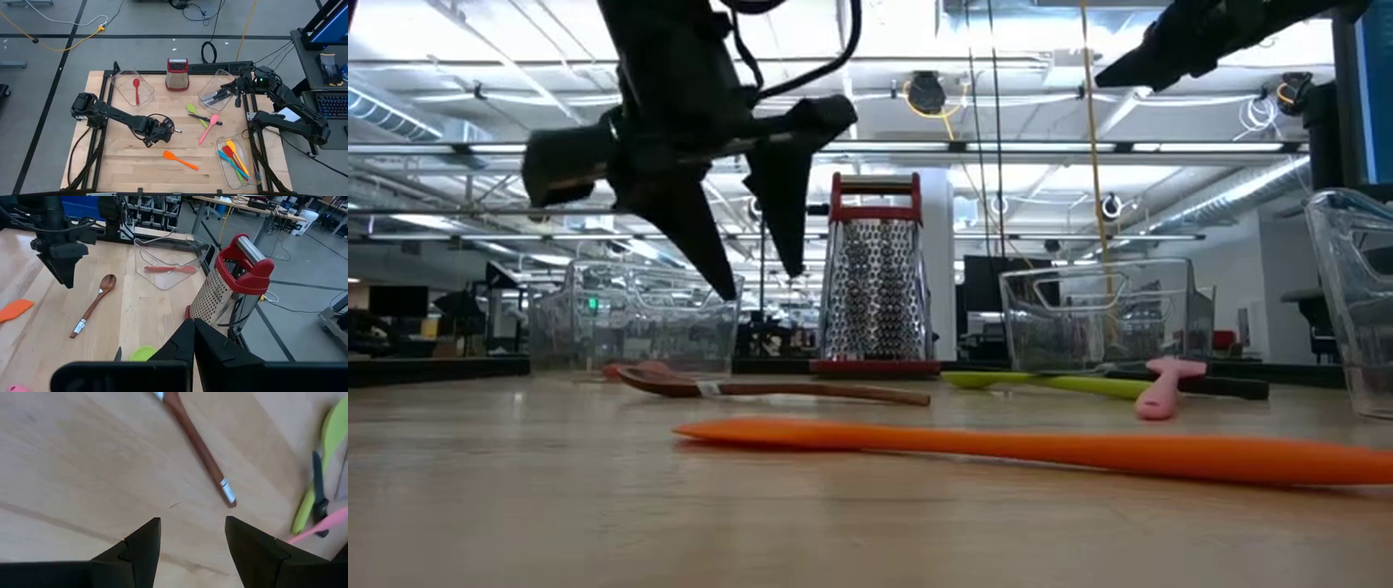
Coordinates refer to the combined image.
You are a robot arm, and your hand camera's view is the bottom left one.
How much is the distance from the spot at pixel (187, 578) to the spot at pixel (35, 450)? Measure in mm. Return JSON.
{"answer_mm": 214}
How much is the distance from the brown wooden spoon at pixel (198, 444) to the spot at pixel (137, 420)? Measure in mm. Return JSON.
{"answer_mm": 57}
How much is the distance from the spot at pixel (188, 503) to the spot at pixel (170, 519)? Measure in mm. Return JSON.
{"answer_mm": 25}
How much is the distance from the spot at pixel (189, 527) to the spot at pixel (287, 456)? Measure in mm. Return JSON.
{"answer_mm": 151}
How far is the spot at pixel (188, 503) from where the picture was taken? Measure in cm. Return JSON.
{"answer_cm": 18.6}
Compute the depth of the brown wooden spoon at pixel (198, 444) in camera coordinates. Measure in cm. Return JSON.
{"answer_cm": 16.0}
